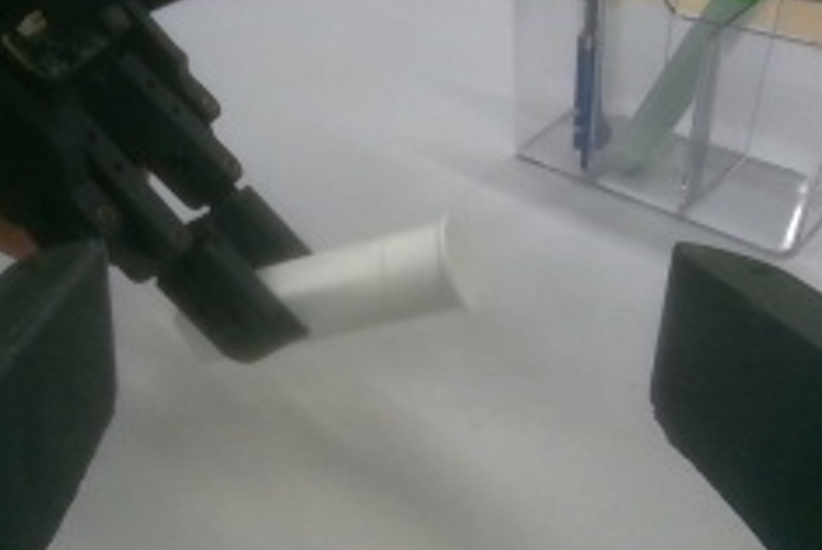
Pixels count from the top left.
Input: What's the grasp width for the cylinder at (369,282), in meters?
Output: 0.023 meters
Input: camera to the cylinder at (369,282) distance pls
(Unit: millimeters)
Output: 206 millimeters
